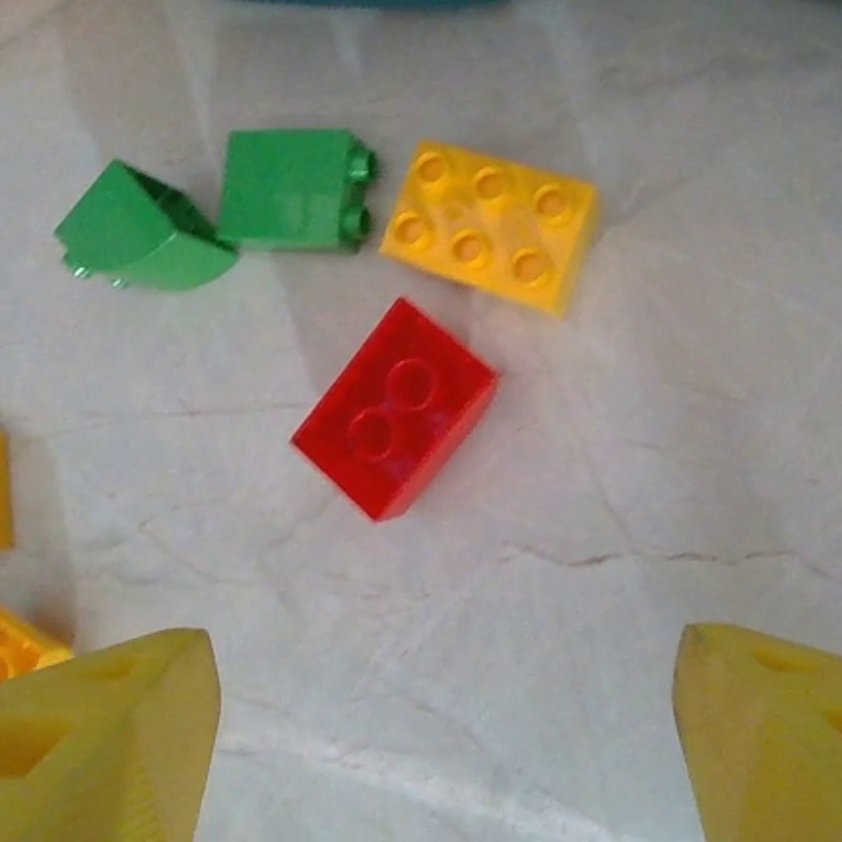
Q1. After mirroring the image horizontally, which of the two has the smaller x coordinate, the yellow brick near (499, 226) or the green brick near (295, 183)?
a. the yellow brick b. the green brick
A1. a. the yellow brick

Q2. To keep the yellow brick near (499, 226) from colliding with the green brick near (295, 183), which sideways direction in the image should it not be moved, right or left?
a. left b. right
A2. a. left

